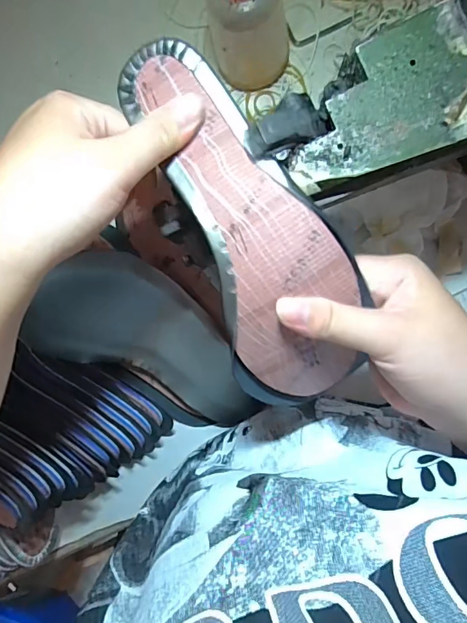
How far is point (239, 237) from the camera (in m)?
0.23
